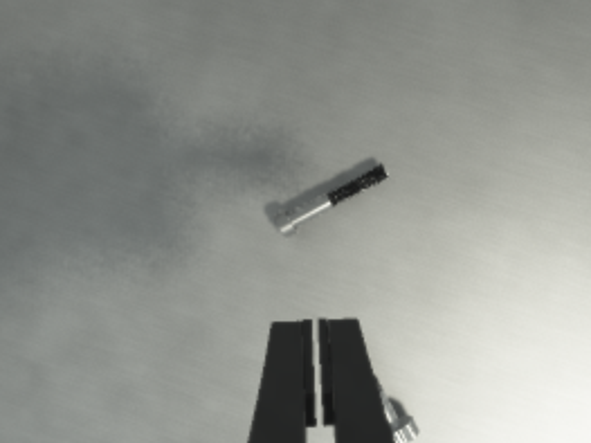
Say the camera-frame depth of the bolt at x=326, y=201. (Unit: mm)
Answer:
216 mm
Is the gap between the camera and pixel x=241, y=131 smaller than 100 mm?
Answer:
no
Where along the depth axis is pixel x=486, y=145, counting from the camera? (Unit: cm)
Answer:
21.9 cm
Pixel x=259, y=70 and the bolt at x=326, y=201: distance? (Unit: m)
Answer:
0.051 m
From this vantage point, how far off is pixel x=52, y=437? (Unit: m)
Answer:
0.231 m
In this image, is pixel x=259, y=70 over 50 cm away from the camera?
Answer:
no
